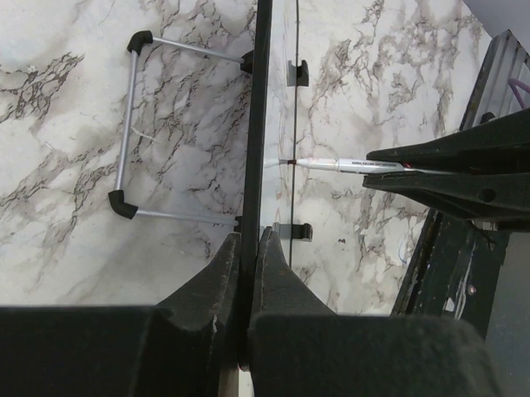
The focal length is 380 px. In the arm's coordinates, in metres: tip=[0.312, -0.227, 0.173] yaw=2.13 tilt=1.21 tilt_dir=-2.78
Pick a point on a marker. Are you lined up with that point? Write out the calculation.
Marker: pixel (335, 165)
Spot straight below the gripper: (159, 271)
Offset right in the picture ≈ 0.092 m
Offset up in the picture ≈ 0.068 m
Picture right, in the arm's axes = (cos(yaw), sin(yaw)) = (cos(2.13), sin(2.13)) = (-0.531, 0.848)
Picture up, in the arm's axes = (-sin(yaw), cos(yaw)) = (-0.848, -0.531)
Move = offset right * picture right + offset up * picture up = 0.092 * (-0.531, 0.848) + 0.068 * (-0.848, -0.531) = (-0.107, 0.042) m
Target = tip + move = (0.312, -0.227) + (-0.107, 0.042) = (0.205, -0.185) m
Distance to move = sqrt((-0.107)^2 + 0.042^2) = 0.115 m
Lined up (within 0.02 m)? 0.115 >= 0.02, so no
